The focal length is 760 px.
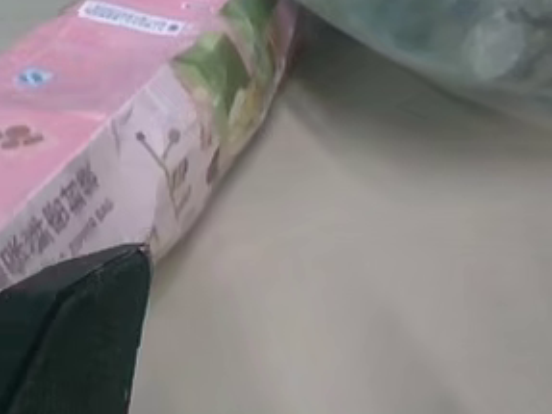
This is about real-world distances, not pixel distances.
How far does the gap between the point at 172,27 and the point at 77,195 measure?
0.301ft

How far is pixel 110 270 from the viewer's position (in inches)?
3.53

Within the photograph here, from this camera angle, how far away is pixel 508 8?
0.231 m

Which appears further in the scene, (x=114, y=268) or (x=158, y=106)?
(x=158, y=106)

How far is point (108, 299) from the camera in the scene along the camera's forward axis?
88mm

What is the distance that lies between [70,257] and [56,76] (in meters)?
0.067

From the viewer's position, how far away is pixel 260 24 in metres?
0.273

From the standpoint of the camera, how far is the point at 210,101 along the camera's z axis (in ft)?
0.759

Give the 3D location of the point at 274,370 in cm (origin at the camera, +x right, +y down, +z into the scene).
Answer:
(0.0, 4.1, 18.9)

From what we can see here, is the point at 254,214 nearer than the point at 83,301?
No

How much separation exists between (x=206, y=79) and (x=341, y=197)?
0.191 feet

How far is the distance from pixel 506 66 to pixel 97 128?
13.0 cm

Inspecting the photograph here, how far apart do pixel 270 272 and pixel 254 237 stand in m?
0.017

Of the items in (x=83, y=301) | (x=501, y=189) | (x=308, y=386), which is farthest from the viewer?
(x=501, y=189)

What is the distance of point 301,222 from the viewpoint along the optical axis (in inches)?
9.44

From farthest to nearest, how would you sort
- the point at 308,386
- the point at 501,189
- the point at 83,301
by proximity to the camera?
the point at 501,189
the point at 308,386
the point at 83,301

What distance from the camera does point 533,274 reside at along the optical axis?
0.222m

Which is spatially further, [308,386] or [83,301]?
[308,386]

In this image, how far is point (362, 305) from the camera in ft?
0.687

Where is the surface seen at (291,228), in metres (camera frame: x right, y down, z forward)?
(0.005, 0.007, 0.238)

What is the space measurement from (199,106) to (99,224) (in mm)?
59

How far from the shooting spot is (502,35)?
0.235 m

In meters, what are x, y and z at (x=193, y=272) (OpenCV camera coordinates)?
(-0.023, 0.019, 0.219)
